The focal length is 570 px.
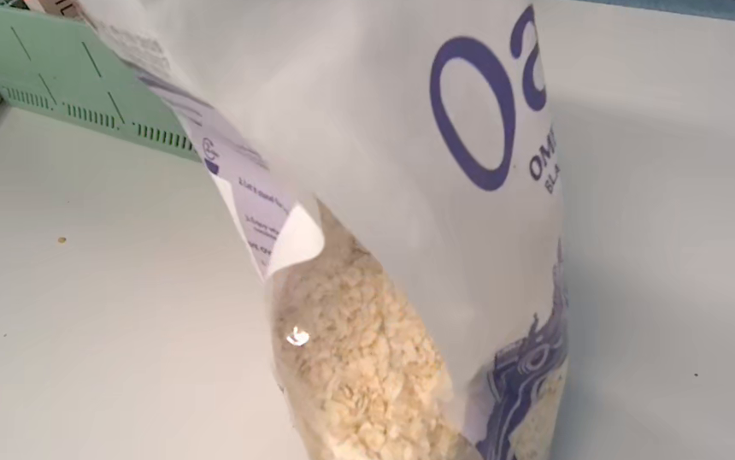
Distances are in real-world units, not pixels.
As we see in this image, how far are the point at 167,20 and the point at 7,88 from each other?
505 millimetres

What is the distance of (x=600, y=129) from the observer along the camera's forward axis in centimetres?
37.0

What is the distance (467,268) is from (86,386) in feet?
0.80

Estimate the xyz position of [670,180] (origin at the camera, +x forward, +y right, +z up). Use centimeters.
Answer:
(32.8, 17.6, 2.6)

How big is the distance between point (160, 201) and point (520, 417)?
29.6 centimetres

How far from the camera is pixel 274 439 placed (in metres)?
0.26

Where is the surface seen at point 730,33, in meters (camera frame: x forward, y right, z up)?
(0.424, 0.274, 0.137)

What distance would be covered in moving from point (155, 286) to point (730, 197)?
32.6 cm

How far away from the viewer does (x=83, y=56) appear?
1.329ft

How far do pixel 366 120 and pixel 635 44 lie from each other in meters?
0.41

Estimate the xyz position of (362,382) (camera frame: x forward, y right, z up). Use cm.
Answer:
(14.8, -0.1, -3.7)

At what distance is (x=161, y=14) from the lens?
8.4 cm

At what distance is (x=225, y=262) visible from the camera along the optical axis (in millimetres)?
341

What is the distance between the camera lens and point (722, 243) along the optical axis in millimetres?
291

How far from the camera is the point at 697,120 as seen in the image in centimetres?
36.2

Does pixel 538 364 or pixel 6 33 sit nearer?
pixel 538 364

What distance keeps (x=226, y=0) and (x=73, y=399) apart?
262mm

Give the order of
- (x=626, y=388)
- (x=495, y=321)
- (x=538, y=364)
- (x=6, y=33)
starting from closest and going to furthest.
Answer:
(x=495, y=321) → (x=538, y=364) → (x=626, y=388) → (x=6, y=33)

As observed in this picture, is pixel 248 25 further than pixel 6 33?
No

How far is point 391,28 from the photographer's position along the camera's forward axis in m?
0.11

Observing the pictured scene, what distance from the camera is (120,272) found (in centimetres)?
34.9

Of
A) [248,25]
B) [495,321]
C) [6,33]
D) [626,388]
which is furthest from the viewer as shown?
[6,33]
